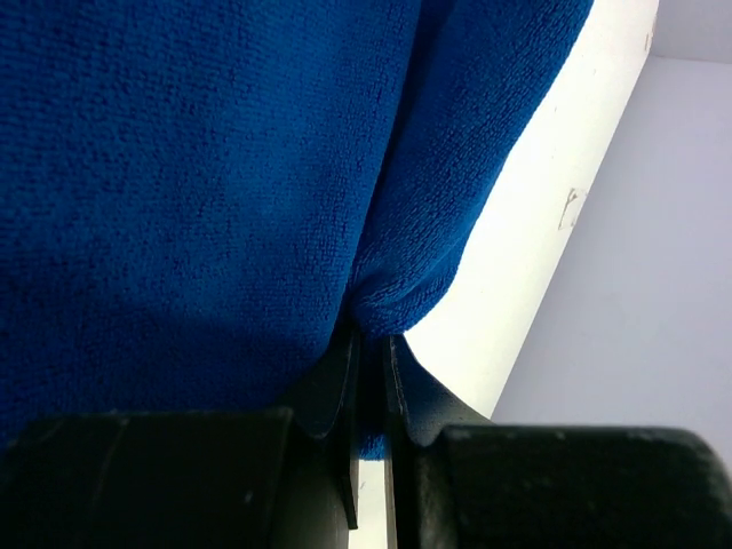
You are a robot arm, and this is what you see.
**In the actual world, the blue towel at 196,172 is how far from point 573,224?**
Roughly 52.9 cm

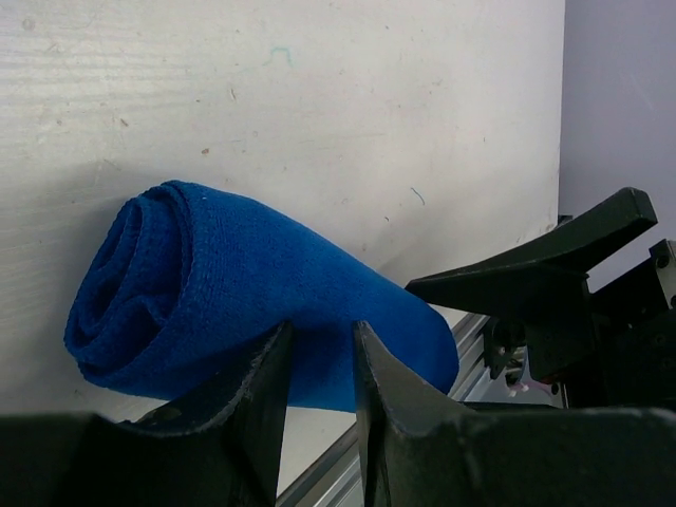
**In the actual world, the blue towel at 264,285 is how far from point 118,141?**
Roughly 7.7 cm

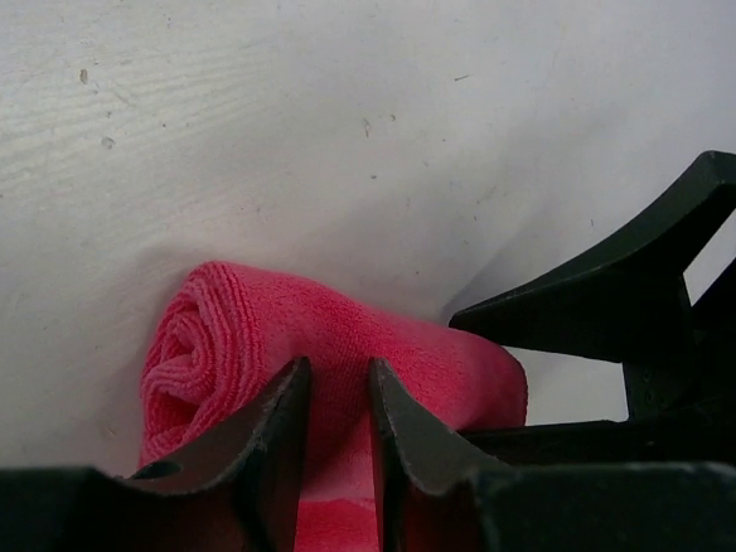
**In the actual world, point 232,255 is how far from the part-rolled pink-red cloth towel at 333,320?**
Roughly 4.6 cm

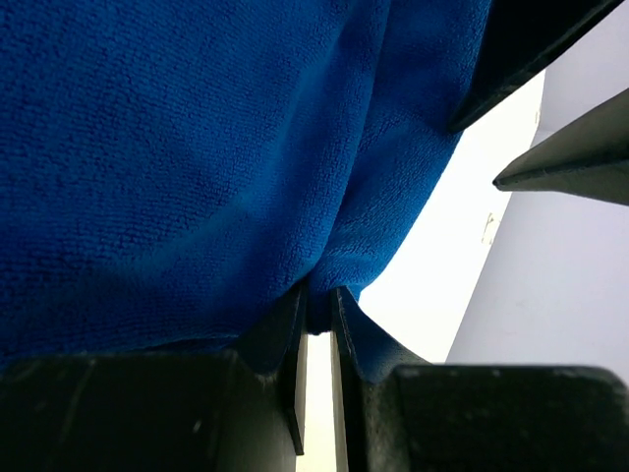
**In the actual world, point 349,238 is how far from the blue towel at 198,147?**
Roughly 6.6 cm

